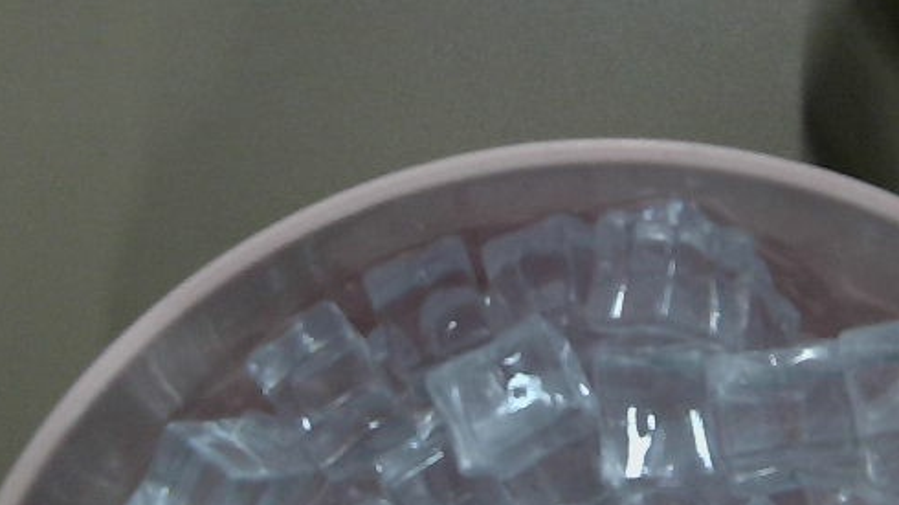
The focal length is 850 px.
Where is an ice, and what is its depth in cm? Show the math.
Location: (512, 399)
Opposite edges: (452, 433), (579, 366)
Size in pixels = √((579 − 452)² + (433 − 366)²) = 144 px
Physical size ≈ 2.6 cm
Distance = focal length × physical size ÷ size in pixels = 850 × 2.6 ÷ 144 = 15.3 cm
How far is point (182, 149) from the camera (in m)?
0.219
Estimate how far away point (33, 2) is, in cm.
21.9
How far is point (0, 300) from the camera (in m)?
0.219
